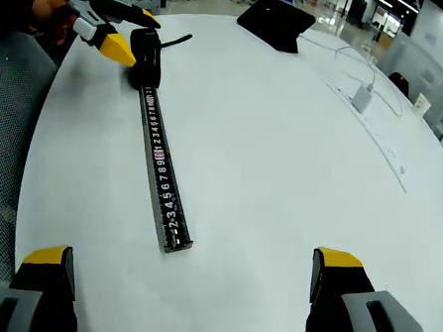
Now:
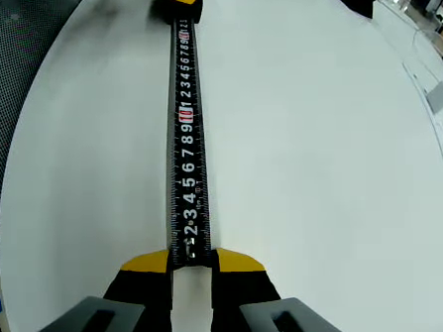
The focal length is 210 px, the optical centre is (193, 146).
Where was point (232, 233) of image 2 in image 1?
[206, 222]
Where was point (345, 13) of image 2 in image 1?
[274, 54]
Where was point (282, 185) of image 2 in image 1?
[235, 187]
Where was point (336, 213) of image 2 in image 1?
[280, 199]
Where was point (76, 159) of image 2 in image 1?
[82, 189]
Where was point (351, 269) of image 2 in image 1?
[308, 236]
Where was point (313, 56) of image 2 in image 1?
[246, 97]
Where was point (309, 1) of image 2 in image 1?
[243, 52]
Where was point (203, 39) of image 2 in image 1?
[163, 99]
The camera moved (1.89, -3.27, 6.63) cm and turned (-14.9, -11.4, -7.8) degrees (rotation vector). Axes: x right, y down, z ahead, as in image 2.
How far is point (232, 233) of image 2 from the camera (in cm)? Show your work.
Same point in image 1: (206, 222)
Lens distortion: too large to triangulate
Depth by eye ~ 13.0 cm
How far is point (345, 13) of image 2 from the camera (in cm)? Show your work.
Same point in image 1: (274, 54)
Lens distortion: too large to triangulate
Depth by eye ~ 24.2 cm
